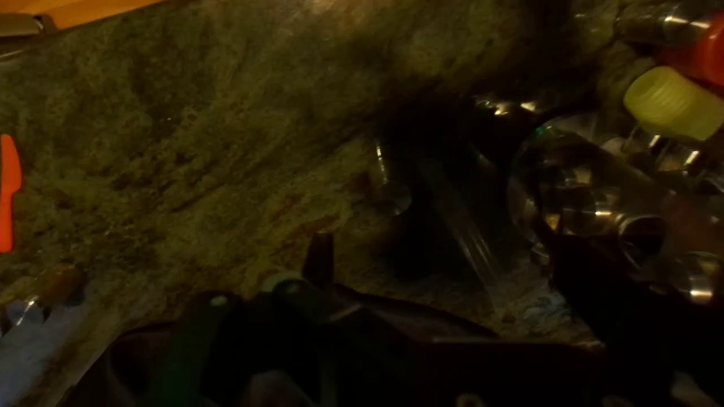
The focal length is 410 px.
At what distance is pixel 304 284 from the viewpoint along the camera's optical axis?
0.118 metres

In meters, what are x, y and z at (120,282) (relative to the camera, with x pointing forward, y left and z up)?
(0.610, 0.360, -0.114)

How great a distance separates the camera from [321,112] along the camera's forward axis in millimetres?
520

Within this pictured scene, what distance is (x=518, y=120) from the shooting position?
0.535 m

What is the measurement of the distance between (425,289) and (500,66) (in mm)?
336

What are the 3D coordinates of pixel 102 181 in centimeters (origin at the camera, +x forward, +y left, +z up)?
(54.6, 34.6, 3.1)

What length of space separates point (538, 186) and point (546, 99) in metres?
0.121

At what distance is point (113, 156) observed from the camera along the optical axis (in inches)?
20.98

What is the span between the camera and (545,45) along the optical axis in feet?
1.632

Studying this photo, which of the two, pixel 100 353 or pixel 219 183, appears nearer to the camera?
pixel 219 183

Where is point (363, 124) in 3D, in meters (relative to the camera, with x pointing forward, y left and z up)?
(0.529, 0.003, 0.103)

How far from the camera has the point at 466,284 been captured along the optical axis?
64.1 cm

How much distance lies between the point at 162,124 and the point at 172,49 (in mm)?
92

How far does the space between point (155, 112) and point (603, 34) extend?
55.1 centimetres

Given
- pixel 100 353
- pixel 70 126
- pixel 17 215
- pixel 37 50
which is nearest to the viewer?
pixel 37 50

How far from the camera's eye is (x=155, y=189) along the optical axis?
1.819 feet

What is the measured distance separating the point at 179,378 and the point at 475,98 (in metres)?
0.502

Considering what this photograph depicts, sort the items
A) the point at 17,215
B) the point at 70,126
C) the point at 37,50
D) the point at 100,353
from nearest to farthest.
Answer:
1. the point at 37,50
2. the point at 70,126
3. the point at 17,215
4. the point at 100,353

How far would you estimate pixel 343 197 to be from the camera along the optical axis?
57.0 centimetres

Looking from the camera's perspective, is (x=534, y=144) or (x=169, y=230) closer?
(x=534, y=144)

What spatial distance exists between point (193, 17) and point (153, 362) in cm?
50.8

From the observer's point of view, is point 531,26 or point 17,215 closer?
point 531,26

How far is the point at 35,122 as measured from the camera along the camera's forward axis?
510 mm
